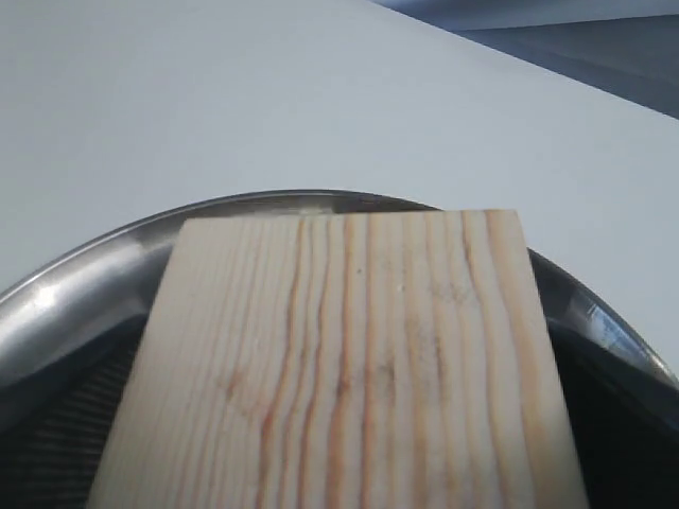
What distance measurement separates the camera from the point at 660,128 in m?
0.33

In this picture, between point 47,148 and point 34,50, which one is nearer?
point 47,148

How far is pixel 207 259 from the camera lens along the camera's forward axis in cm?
10.5

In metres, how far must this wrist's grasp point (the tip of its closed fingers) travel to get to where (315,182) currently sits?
0.18

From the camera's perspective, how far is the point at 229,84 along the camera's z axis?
0.38 metres

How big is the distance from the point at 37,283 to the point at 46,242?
0.222 ft

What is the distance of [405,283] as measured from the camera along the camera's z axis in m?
0.10

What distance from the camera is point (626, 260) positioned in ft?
0.81

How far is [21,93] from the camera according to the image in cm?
36.8

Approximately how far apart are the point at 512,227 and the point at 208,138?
25.8 centimetres

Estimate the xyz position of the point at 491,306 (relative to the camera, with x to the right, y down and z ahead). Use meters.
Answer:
(0.026, 0.013, 0.090)

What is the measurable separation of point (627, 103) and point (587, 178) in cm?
10.2

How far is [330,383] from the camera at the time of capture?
0.273 feet

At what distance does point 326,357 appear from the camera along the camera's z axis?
3.41 inches

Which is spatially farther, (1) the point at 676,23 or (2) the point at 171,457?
(1) the point at 676,23

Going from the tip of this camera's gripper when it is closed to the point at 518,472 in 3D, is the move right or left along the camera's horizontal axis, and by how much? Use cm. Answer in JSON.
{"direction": "right", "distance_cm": 1.8}

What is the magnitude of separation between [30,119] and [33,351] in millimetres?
211

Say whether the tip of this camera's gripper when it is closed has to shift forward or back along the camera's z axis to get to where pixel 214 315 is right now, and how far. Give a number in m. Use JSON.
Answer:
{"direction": "back", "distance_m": 0.025}

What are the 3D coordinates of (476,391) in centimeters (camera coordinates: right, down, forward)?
(2.1, 2.4, 8.0)

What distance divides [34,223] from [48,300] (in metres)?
0.09

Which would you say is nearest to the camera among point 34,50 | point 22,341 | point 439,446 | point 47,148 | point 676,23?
point 439,446

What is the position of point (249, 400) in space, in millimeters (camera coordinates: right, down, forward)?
(-14, 26, 83)

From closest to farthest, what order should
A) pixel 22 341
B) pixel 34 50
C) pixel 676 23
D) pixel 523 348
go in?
1. pixel 523 348
2. pixel 22 341
3. pixel 34 50
4. pixel 676 23

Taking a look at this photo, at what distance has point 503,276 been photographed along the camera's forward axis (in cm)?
9.4

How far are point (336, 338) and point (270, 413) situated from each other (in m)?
0.02

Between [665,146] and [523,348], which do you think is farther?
[665,146]

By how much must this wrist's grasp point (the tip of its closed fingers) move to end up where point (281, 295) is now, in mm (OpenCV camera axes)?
(-12, -22, -24)
